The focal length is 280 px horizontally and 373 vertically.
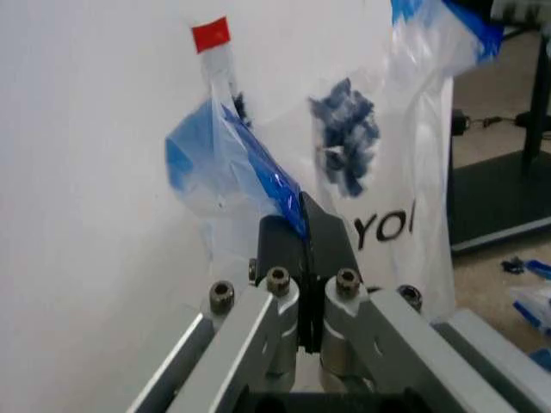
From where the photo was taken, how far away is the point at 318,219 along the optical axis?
0.124 m

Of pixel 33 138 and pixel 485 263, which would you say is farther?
pixel 485 263

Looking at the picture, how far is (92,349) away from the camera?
404mm

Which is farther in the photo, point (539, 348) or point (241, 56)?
point (539, 348)

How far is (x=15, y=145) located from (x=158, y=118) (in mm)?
156

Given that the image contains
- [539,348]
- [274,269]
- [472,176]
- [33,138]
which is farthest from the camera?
[472,176]

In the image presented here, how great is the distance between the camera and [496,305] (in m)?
0.821

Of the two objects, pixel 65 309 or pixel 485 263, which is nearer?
pixel 65 309

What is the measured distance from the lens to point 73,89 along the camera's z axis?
325 millimetres

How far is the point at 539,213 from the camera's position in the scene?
0.971 metres

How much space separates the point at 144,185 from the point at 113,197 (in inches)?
1.57

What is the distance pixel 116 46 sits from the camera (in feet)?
1.095

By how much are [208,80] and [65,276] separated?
0.274 metres

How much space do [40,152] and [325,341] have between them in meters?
0.380

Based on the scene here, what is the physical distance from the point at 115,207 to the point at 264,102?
24.0cm

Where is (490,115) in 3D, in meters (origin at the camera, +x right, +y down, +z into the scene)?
(1.360, -0.432, 1.717)

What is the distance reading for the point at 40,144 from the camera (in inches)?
12.76

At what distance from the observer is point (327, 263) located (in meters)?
0.102

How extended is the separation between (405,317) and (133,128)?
1.231ft

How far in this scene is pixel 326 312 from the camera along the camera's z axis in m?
0.093

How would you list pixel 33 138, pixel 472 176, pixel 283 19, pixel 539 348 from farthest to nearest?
pixel 472 176 → pixel 539 348 → pixel 283 19 → pixel 33 138

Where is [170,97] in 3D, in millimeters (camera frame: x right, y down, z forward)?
(-136, -111, 372)

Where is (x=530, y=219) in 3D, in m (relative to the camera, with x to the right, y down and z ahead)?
(0.900, 0.030, 0.959)
